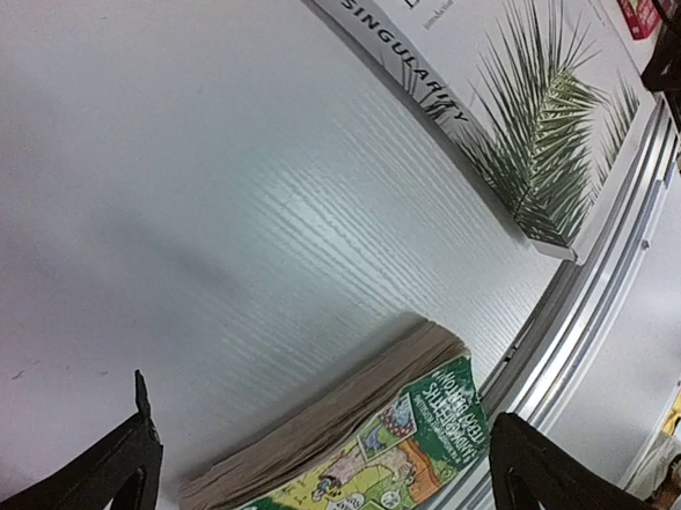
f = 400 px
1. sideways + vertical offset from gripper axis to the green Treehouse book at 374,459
Right: 2.8cm / down: 12.9cm
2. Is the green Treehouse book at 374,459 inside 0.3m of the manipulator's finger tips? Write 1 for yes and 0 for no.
1
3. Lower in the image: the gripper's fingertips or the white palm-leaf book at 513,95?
The gripper's fingertips
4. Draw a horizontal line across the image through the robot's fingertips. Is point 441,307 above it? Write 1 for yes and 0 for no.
1
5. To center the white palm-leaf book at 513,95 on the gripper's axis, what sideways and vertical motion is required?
Right: 10.5cm / up: 7.7cm
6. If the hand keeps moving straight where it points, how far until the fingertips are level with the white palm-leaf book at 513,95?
15.2cm
